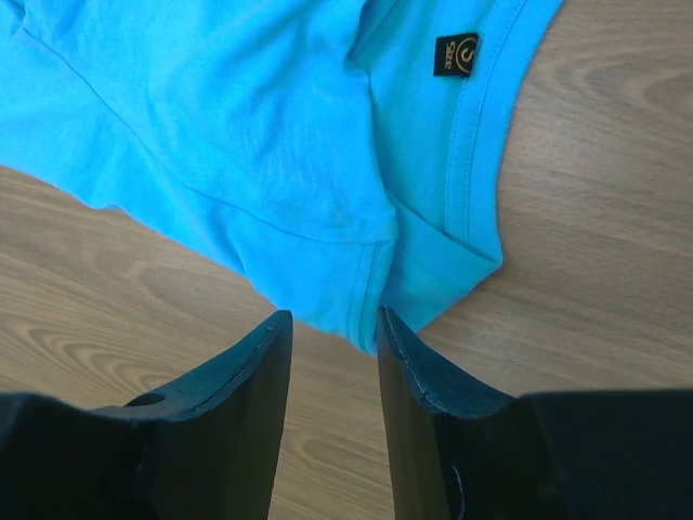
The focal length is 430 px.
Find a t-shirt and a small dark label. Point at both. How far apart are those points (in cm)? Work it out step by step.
T-shirt: at (287, 135), depth ≈ 18.9 cm
Small dark label: at (456, 51), depth ≈ 16.6 cm
Difference across the image ≈ 7.4 cm
Depth difference = 18.9 − 16.6 = 2.3 cm
Total distance = √(difference across the image² + depth difference²) = √(7.4² + 2.3²) = 7.7 cm
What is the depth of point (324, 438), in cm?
24.2
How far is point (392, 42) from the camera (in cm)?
17.7
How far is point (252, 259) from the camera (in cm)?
20.9
